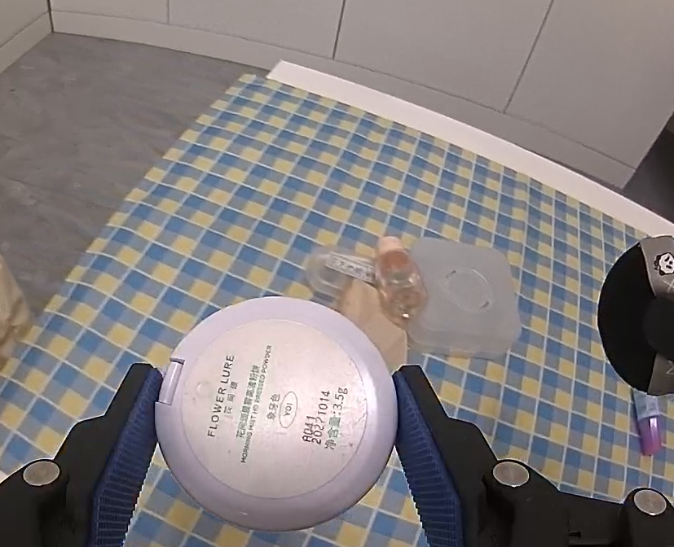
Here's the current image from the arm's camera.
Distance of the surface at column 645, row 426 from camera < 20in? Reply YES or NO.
YES.
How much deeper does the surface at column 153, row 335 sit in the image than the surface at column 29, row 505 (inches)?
Roughly 9.2in.
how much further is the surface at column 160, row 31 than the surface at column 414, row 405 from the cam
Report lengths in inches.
Roughly 43.8in.
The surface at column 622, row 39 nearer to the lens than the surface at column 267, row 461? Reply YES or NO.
NO.
